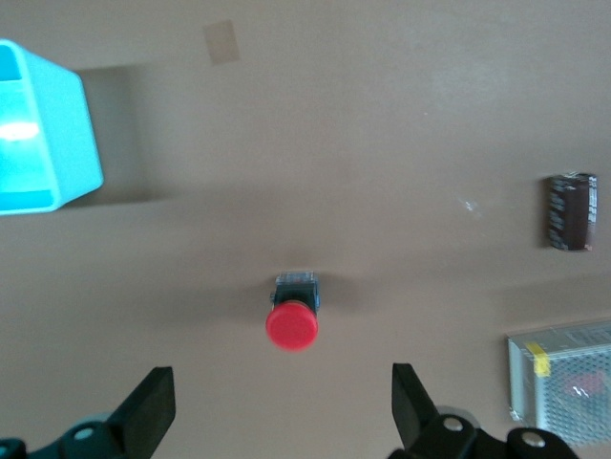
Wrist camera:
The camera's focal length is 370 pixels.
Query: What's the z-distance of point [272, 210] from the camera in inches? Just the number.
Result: 12.7
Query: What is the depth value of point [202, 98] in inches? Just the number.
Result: 11.8
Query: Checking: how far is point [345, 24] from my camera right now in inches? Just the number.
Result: 11.2
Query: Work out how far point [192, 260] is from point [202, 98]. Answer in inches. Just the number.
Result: 5.5
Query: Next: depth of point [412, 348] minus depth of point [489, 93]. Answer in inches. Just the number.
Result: 2.4
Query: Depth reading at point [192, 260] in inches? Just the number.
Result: 13.2
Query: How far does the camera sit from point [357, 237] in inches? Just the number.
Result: 12.9
